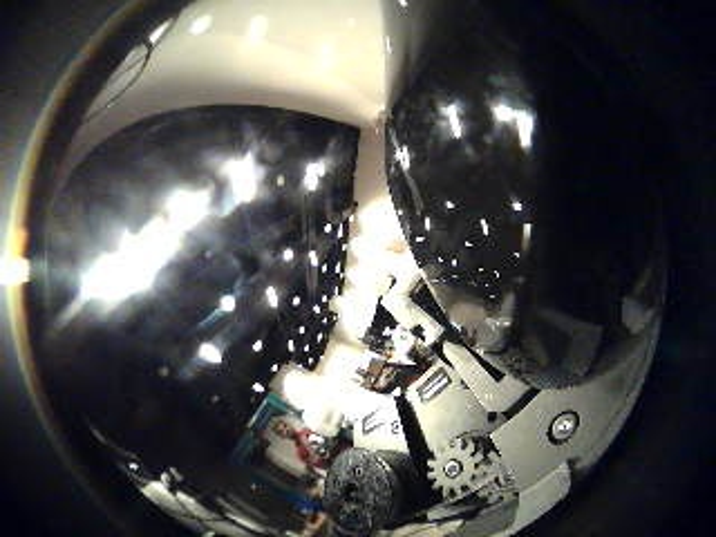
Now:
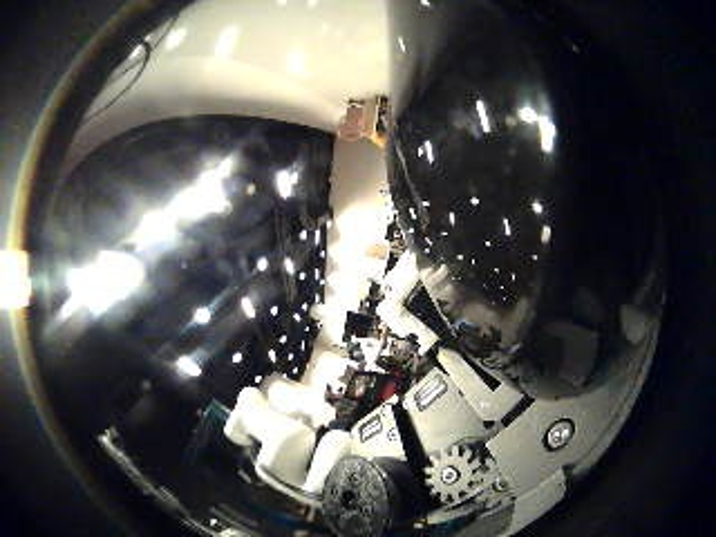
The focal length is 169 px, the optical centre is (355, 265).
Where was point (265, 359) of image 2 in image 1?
[283, 349]
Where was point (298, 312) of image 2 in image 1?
[318, 304]
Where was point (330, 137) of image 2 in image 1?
[355, 131]
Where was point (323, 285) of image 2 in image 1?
[343, 278]
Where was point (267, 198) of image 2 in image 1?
[294, 190]
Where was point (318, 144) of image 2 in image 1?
[345, 137]
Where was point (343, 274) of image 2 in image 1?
[362, 268]
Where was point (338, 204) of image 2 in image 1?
[363, 199]
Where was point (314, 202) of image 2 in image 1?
[339, 196]
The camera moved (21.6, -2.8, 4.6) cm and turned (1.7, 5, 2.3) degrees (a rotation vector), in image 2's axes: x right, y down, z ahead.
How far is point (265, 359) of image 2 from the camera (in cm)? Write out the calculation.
Match in image 1: (283, 349)
Lens distortion: too large to triangulate
Depth by eye ~ 462.2 cm
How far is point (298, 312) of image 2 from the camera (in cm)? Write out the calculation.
Match in image 1: (318, 304)
Lens distortion: small
Without the rotation = (318, 304) rotated by (-1.7, -5, -2.3) degrees = (304, 312)
Disparity in x = 304 - 298 = 6 px, too small to triangulate
Depth by eye ~ 586.5 cm
